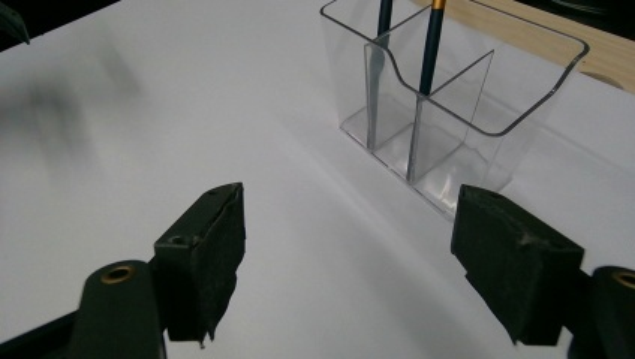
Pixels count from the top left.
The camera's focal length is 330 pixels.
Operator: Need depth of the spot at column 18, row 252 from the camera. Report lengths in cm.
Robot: 26.5 centimeters
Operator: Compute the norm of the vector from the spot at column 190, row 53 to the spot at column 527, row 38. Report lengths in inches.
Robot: 13.9 inches
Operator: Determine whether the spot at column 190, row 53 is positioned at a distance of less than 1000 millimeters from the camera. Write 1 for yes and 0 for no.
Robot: 1
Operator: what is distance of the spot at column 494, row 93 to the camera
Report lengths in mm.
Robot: 204 millimeters
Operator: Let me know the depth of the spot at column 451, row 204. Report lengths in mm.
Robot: 214 millimeters
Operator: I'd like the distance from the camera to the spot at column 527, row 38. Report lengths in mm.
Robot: 165 millimeters
